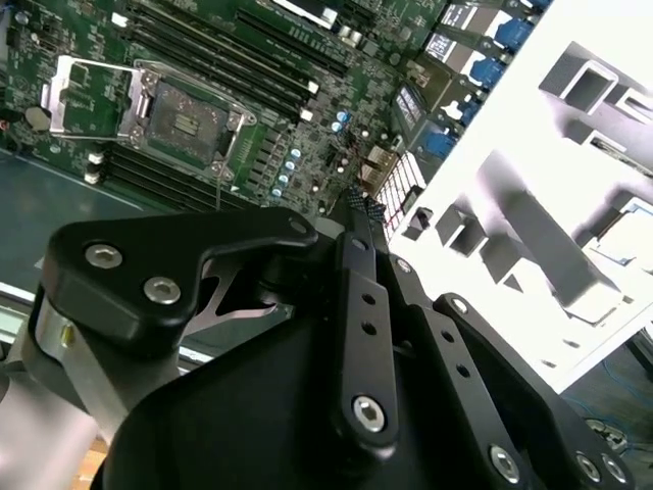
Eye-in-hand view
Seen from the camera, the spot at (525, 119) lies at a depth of 0.342 m.
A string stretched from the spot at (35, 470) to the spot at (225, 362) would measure 0.429 m.
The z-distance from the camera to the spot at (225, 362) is 0.070 m.
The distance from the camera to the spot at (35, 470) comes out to 0.366 m.
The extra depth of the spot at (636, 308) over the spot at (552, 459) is 0.375 m.
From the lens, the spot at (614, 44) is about 0.309 m away.
